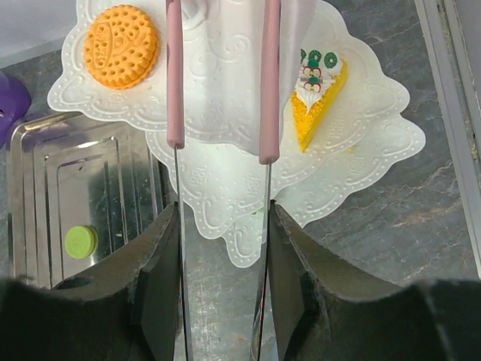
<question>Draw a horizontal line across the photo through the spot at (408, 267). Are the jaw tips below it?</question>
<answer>no</answer>
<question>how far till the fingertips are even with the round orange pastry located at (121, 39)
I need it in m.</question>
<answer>0.107 m</answer>
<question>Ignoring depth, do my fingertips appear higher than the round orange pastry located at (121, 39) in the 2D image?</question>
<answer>no</answer>
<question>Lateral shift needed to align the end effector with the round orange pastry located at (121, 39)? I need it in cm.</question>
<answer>left by 6.0 cm</answer>
